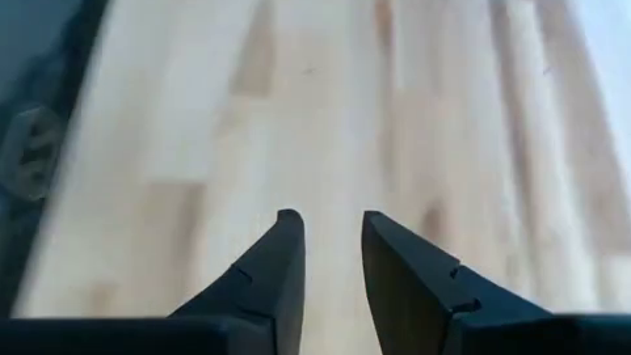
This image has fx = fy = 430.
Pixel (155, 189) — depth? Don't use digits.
Twenty-eight centimetres
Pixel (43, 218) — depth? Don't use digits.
Twenty-six centimetres
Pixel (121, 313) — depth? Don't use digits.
Twenty-five centimetres
